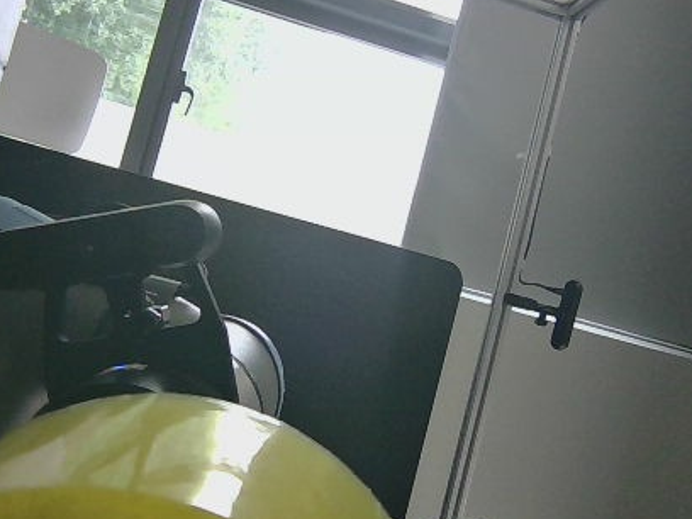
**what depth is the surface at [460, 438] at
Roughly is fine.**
~1.4m

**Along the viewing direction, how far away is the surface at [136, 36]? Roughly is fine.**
~2.7m

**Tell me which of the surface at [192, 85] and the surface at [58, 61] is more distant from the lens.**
the surface at [192, 85]

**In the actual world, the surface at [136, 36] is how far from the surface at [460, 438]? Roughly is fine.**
~1.9m

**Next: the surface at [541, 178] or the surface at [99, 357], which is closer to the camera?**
the surface at [99, 357]

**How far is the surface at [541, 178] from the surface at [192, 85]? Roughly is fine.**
~1.6m

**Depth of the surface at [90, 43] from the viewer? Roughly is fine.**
~2.7m

